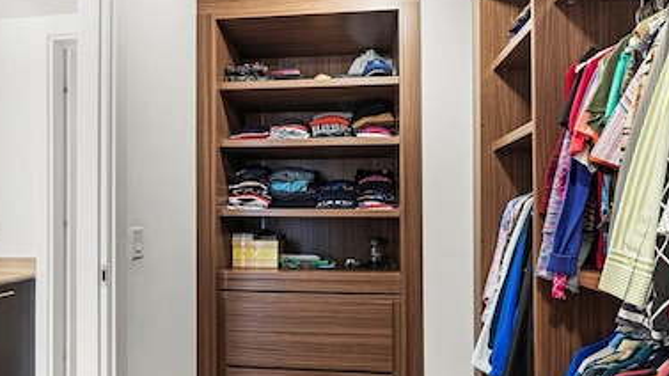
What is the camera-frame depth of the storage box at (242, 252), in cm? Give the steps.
Edge pixels: (243, 231), (243, 269)
Real size across the view ≈ 19.2 cm
Size in the image = 269 - 231 = 38 px
Focal length ≈ 480 px
Distance = focal length × real size / size in the image = 480 × 19.2 / 38 = 242.5 cm
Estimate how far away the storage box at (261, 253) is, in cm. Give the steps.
Edge pixels: (243, 253), (280, 253)
Real size across the view ≈ 18.6 cm
Size in the image = 280 - 243 = 37 px
Distance = focal length × real size / size in the image = 480 × 18.6 / 37 = 241.3 cm
